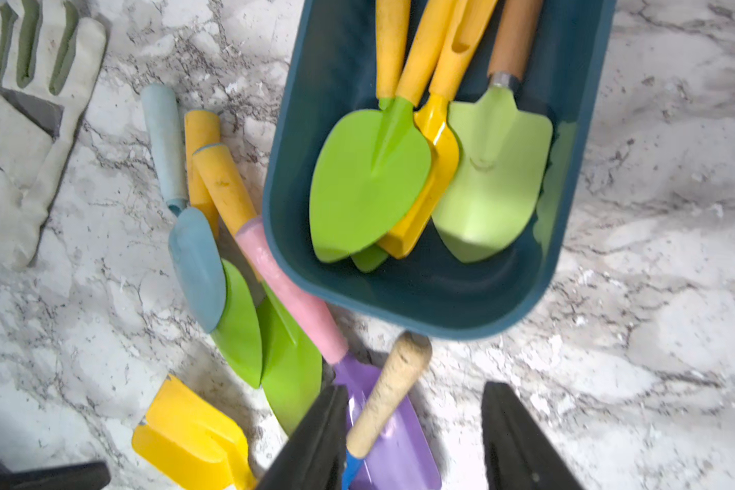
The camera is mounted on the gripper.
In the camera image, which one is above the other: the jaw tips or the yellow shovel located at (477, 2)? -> In the camera image, the yellow shovel located at (477, 2) is above the jaw tips.
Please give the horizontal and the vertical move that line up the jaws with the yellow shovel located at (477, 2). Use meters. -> 0.041 m right and 0.100 m up should do it.
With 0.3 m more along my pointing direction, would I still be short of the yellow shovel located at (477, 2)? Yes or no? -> no
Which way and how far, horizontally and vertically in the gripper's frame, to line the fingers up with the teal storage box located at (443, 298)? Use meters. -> In the gripper's own frame, pointing the fingers straight at the teal storage box located at (443, 298) calls for a shift of 0.022 m right and 0.054 m down.
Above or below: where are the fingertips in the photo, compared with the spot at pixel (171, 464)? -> The fingertips appear above the spot at pixel (171, 464) in the photo.
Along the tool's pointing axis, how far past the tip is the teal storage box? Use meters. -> 0.109 m.
